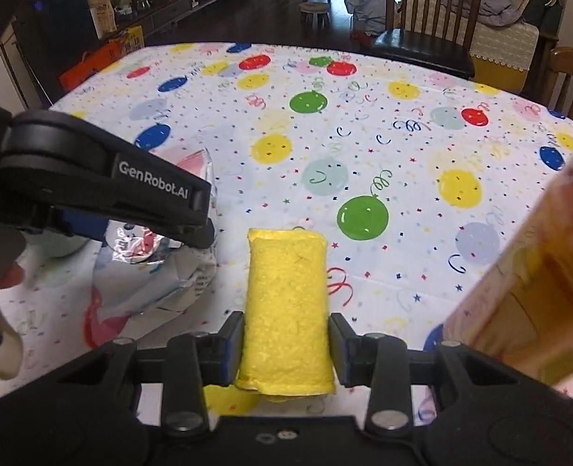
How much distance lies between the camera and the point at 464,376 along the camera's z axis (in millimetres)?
68

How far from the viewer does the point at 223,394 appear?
0.190m

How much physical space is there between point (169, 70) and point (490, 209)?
477 millimetres

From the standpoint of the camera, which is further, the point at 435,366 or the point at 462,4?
the point at 462,4

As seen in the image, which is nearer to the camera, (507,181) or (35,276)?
(35,276)

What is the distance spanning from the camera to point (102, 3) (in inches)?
71.78

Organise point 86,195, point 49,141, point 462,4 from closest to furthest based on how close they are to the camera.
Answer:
1. point 49,141
2. point 86,195
3. point 462,4

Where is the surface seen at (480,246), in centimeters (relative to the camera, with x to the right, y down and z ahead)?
(15.3, 1.0, 24.6)

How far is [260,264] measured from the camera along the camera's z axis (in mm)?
151

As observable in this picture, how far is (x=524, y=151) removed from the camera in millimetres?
317

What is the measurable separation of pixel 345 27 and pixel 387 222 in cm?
290.6

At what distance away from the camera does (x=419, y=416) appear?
0.566ft

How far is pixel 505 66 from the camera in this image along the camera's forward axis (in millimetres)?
1347

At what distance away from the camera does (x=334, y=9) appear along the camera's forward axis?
2863 millimetres

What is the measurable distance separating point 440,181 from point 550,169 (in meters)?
0.154

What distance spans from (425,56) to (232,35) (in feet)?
6.271

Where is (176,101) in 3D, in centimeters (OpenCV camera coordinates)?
(-14.1, -16.8, 40.9)
